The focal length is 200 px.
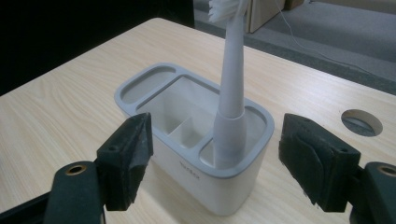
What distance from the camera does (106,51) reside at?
479mm

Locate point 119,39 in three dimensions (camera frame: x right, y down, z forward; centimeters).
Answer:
(-20.0, -18.4, 51.4)

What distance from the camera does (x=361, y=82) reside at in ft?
4.23

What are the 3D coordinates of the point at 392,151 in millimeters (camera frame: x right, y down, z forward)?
(248, 51, 257)

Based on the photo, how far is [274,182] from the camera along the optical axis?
0.24m

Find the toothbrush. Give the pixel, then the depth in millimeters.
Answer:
[231, 93], 109 millimeters

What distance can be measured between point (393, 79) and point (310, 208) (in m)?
1.57

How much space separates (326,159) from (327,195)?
0.01 m

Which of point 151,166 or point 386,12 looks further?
point 386,12

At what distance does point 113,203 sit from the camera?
2.74 inches

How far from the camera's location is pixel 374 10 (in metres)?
1.18

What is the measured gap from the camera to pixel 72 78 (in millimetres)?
420

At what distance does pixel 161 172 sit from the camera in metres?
0.27

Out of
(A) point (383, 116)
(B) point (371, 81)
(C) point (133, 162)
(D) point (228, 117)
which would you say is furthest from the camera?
(B) point (371, 81)

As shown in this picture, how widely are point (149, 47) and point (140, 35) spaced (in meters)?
0.07

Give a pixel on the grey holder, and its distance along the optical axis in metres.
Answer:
(187, 154), 0.150 metres

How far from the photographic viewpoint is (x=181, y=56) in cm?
43.8

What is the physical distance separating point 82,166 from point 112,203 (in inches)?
0.65

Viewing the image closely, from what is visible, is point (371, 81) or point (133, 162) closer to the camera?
point (133, 162)
